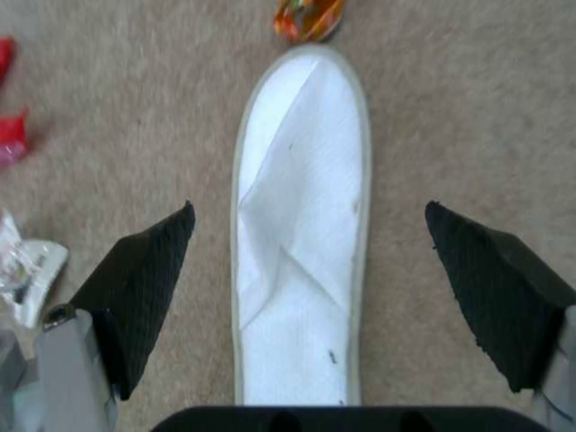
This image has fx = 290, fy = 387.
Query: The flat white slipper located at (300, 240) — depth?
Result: 19.0cm from the camera.
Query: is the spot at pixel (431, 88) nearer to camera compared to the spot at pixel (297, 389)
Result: No.
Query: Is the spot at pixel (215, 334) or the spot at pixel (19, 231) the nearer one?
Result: The spot at pixel (215, 334).
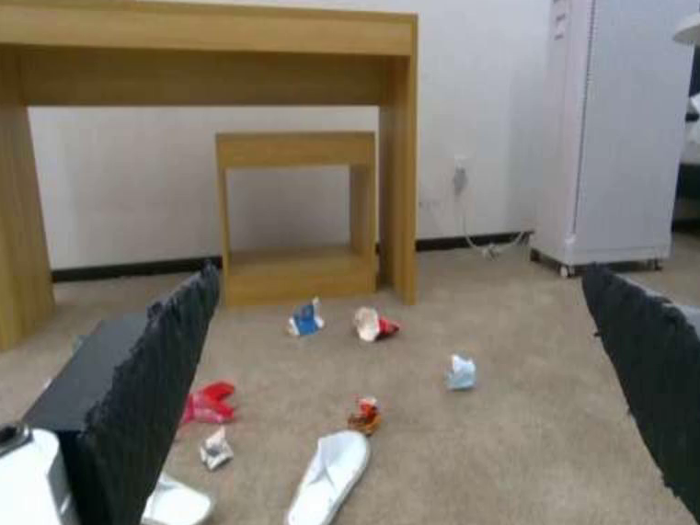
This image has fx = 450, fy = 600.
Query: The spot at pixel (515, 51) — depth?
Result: 226.9cm from the camera.
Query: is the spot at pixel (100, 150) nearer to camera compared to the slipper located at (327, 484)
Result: No.
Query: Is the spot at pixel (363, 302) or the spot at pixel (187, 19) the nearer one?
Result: The spot at pixel (187, 19).
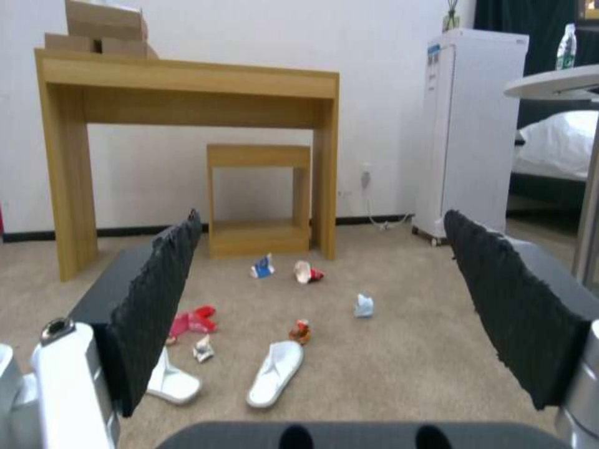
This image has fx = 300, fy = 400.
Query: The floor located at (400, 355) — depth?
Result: 98.6cm from the camera.
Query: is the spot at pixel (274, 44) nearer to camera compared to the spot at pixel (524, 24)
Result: Yes.
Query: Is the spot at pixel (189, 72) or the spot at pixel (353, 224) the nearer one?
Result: The spot at pixel (189, 72).
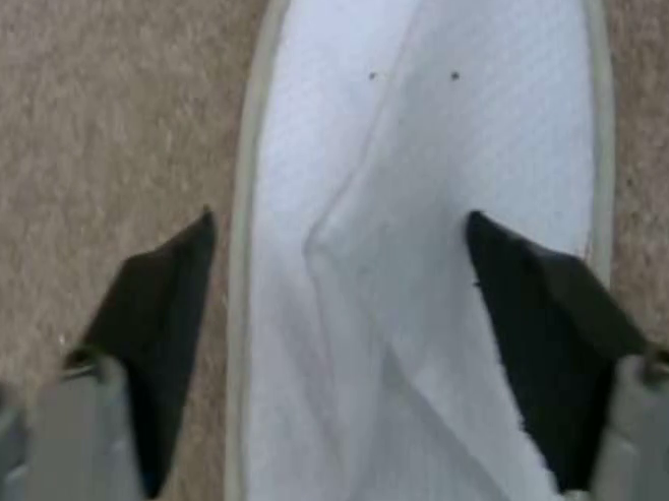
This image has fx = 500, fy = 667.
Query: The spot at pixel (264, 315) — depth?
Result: 14.3cm from the camera.
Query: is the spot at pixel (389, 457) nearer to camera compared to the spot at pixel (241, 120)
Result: Yes.
